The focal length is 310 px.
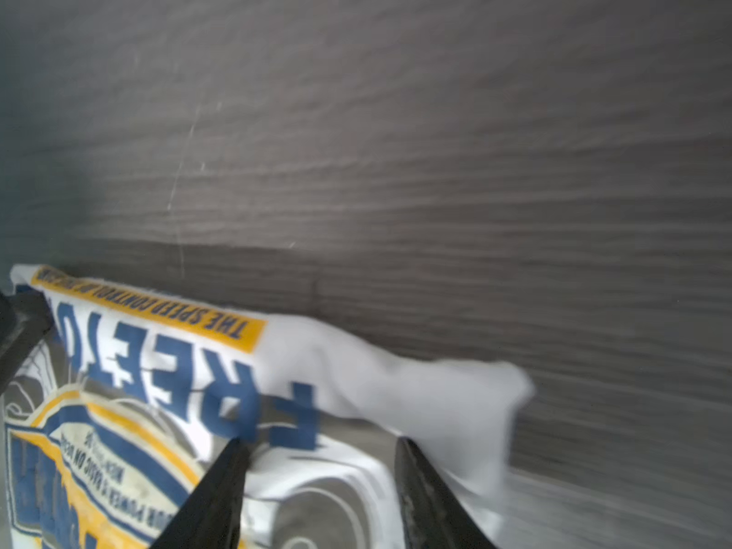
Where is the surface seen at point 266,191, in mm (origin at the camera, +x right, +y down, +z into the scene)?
(-34, -26, 101)

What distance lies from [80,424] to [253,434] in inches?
3.56

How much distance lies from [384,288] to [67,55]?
16.0 centimetres

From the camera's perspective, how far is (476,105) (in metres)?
0.084

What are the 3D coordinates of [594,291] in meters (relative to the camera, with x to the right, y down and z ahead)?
(0.056, 0.004, 0.085)

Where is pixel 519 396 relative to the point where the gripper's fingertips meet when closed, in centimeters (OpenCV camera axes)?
(5.7, -1.8, 0.1)

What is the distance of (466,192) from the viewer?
88mm

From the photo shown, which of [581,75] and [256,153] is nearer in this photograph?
[581,75]

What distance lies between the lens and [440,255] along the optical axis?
0.093 metres

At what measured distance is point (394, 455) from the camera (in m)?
0.092

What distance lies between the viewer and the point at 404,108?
0.287 ft

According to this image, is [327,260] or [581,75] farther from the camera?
[327,260]

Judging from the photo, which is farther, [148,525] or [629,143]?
[148,525]

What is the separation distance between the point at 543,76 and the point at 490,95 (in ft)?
0.037

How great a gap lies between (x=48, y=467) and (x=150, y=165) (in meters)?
0.143

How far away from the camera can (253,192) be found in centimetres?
10.2

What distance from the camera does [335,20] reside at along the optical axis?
87 millimetres

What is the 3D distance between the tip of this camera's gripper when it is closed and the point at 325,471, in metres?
0.005

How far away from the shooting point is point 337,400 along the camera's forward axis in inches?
3.57

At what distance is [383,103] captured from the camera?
88 millimetres

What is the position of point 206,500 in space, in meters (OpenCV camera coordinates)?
(-0.036, 0.048, 0.065)

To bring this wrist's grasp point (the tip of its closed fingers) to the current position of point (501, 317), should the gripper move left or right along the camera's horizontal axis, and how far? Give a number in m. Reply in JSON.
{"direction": "right", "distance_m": 0.051}

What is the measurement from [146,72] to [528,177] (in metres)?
0.133

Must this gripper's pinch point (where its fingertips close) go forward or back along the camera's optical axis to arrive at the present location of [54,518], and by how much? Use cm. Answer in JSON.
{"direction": "forward", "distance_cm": 3.4}
